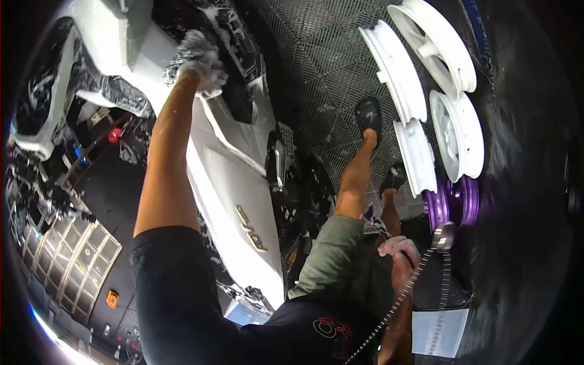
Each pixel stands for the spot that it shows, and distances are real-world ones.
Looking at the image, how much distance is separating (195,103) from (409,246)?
0.619 m

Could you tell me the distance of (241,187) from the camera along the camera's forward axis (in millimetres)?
461

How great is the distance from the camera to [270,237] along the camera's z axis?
1.588ft

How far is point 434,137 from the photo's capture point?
0.769 m

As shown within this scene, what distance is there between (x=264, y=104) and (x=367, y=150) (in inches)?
19.49

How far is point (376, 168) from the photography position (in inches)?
41.30

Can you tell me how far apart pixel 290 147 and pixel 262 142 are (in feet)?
0.771

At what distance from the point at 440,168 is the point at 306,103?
84.6 cm

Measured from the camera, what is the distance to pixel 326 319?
0.221 metres

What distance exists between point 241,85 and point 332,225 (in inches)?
20.76

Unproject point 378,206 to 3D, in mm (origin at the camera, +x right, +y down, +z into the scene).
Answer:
(611, 169, 1225)

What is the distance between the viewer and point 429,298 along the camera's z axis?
692 mm

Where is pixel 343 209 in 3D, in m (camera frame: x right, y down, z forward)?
(0.145, 0.076, 0.520)

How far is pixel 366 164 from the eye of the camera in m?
0.721

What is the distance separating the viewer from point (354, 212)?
505 mm

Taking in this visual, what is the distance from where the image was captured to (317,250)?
490mm

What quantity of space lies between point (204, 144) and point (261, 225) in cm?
25.1

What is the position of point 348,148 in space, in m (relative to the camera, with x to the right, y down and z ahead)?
(0.319, -0.198, 1.033)
